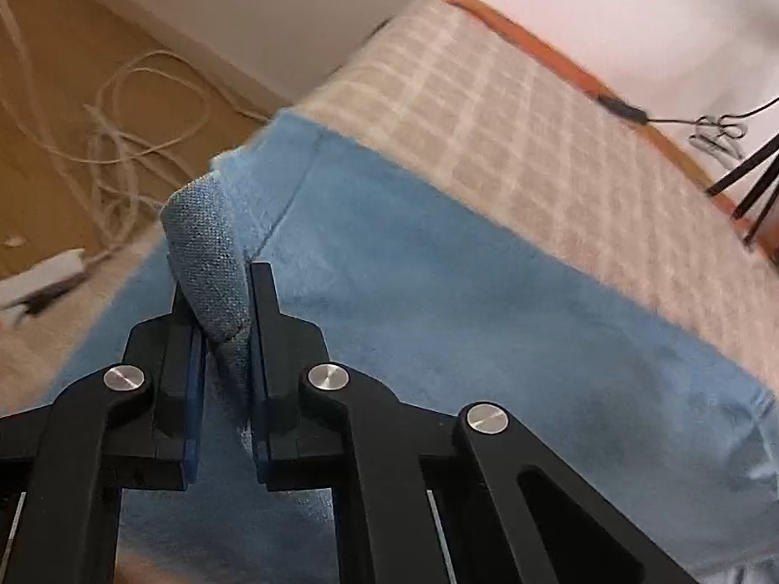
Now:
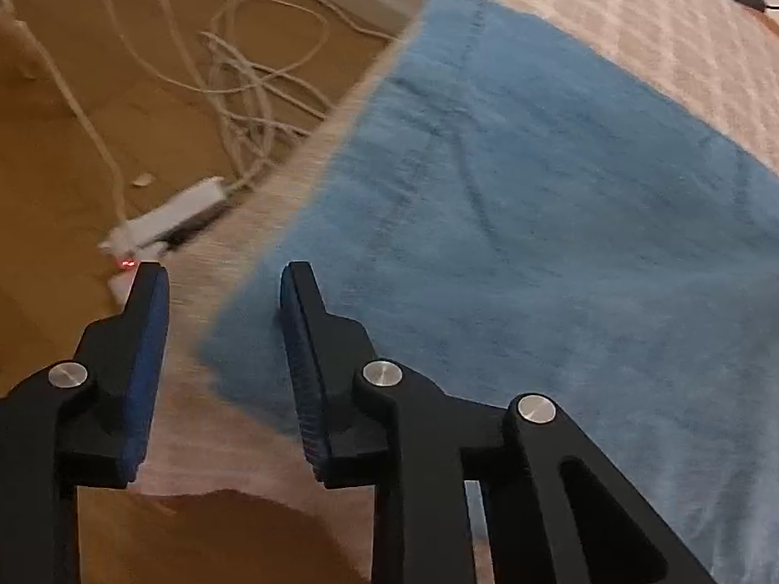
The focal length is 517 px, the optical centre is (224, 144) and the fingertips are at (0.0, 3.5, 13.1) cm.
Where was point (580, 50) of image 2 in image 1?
[409, 180]
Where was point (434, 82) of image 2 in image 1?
[266, 196]
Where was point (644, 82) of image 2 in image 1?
[473, 211]
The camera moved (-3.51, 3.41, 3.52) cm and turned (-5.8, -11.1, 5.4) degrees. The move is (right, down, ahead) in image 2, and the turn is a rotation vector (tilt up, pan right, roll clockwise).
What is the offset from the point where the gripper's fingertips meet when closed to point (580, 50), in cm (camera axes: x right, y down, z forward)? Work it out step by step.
In image 1: (409, 180)
Lens distortion: too large to triangulate
Depth by eye ≈ 23.2 cm
Right of the camera ≈ 19.6 cm
Down from the camera ≈ -5.2 cm
Offset = (right, down, depth) − fingertips = (19.6, -5.2, 23.2) − (0.0, 3.5, 13.1) = (19.6, -8.7, 10.1) cm
Between the fingers? no
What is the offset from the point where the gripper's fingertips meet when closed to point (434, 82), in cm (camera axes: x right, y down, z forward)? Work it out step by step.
In image 1: (266, 196)
Lens distortion: too large to triangulate
Depth by eye ≈ 21.1 cm
Right of the camera ≈ 9.1 cm
Down from the camera ≈ -2.7 cm
Offset = (right, down, depth) − fingertips = (9.1, -2.7, 21.1) − (0.0, 3.5, 13.1) = (9.1, -6.2, 8.0) cm
Between the fingers? no
